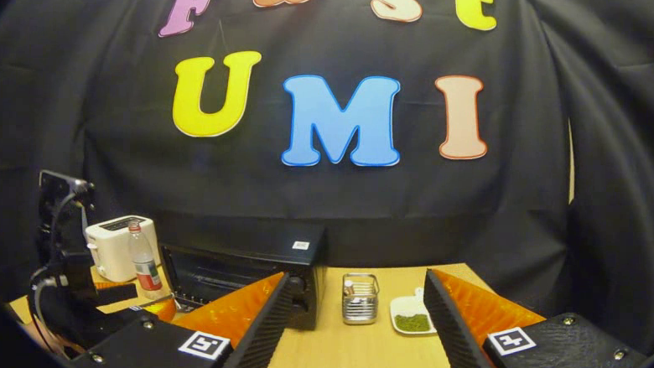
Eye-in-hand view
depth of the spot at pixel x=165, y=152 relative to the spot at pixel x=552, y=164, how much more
Approx. 166 millimetres.
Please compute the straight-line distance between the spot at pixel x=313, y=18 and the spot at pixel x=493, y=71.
Approx. 614 millimetres.
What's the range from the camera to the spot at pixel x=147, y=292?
Approx. 483 millimetres.
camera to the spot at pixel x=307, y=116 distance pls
Approx. 736 millimetres.
